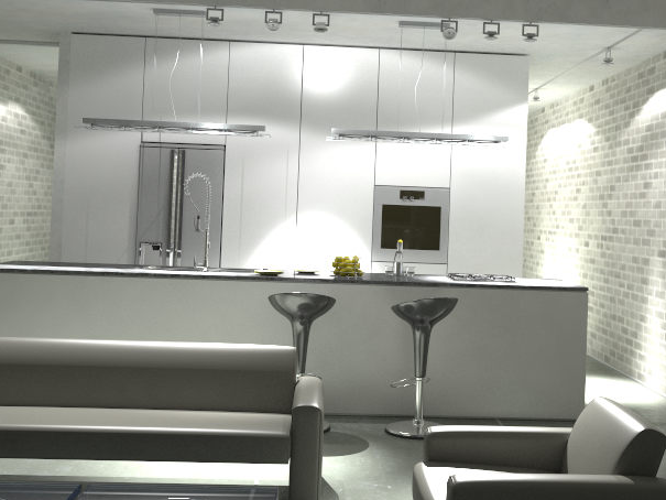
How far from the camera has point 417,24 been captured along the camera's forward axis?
7647mm

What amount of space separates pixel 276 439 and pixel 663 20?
4.77 metres

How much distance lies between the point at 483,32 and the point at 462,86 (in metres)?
1.49

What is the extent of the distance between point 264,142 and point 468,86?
1950 millimetres

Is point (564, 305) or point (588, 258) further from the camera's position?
point (588, 258)

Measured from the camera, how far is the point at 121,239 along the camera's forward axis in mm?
8947

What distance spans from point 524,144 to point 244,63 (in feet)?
8.81

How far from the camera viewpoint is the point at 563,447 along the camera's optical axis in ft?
14.0

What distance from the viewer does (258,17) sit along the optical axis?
7.76 meters

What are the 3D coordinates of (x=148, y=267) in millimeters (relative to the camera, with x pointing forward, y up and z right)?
(7741, -128, -1440)

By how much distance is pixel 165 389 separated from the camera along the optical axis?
534 cm

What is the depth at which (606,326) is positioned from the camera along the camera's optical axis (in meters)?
10.0

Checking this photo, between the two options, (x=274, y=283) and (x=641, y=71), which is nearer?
(x=274, y=283)

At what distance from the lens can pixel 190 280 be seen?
7.07 m

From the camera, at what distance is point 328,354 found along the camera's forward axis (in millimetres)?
7098

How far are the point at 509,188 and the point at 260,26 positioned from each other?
8.91ft

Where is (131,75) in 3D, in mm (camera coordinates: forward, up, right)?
(8888, 1587, -1826)

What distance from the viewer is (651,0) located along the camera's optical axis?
24.3ft

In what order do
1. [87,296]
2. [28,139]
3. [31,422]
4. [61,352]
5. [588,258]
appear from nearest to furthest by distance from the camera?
[31,422], [61,352], [87,296], [28,139], [588,258]

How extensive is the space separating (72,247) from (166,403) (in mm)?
3980

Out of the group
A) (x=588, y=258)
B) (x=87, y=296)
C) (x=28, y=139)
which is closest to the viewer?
(x=87, y=296)

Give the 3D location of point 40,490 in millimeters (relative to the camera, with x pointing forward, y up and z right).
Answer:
(4220, -997, -1216)

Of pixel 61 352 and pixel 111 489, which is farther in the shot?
pixel 61 352
